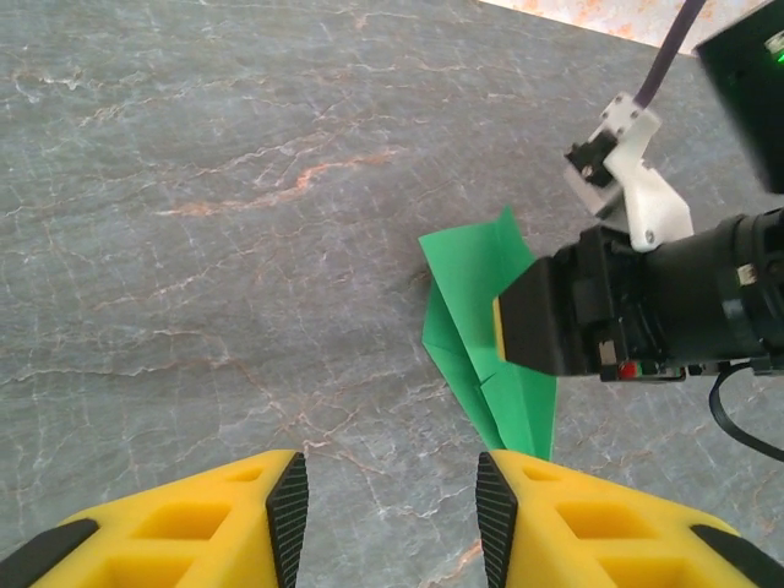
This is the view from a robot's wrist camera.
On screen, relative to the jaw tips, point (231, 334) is higher.
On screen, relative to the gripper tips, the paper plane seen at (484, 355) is higher.
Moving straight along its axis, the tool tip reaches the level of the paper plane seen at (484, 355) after 18.8 cm.
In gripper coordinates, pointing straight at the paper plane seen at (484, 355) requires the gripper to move down.
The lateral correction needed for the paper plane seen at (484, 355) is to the right.
